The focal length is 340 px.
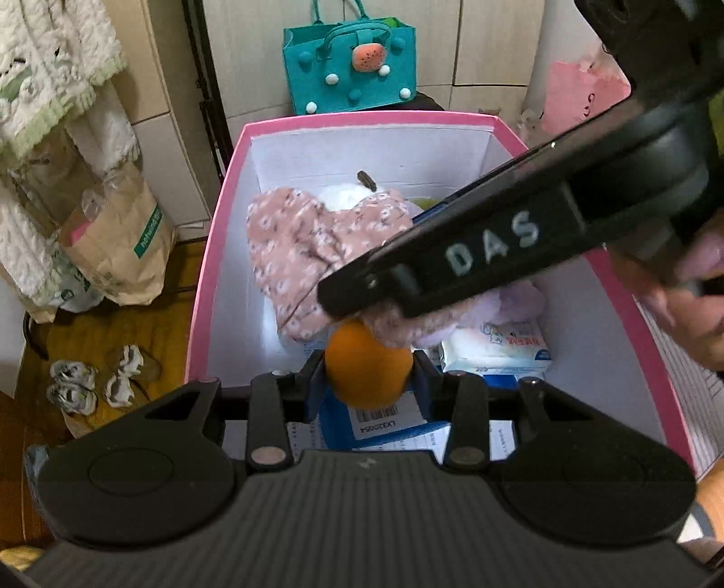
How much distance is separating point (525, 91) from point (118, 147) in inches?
54.46

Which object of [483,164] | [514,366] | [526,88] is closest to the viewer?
[514,366]

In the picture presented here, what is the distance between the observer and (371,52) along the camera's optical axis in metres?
0.59

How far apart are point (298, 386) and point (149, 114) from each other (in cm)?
106.2

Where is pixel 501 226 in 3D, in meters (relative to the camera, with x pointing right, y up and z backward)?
(0.026, 0.010, -0.061)

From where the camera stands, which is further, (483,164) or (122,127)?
(122,127)

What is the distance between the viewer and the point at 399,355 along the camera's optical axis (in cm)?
13.1

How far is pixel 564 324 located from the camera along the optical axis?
192mm

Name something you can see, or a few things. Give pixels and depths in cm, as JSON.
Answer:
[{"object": "blue carton", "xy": [376, 425], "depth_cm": 18.0}, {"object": "paper bag", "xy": [118, 244], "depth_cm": 70.7}, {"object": "pink box", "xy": [217, 253], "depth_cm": 15.6}, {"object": "teal felt bag", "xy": [349, 68], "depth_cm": 63.2}, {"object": "pink floral cloth", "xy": [294, 244], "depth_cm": 14.5}, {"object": "orange soft ball", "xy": [369, 362], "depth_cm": 12.8}]

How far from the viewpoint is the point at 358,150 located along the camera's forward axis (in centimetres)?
25.6

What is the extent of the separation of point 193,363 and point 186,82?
1.11m

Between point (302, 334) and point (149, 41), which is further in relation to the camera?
point (149, 41)

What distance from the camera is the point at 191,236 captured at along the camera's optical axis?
1.18 meters

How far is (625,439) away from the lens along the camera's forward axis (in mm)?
51

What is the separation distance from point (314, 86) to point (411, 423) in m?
0.70

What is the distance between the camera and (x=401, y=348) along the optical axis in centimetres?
12.9

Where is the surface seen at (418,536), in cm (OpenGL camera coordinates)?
(0.8, -3.8, -3.9)

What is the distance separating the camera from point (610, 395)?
14.3 centimetres
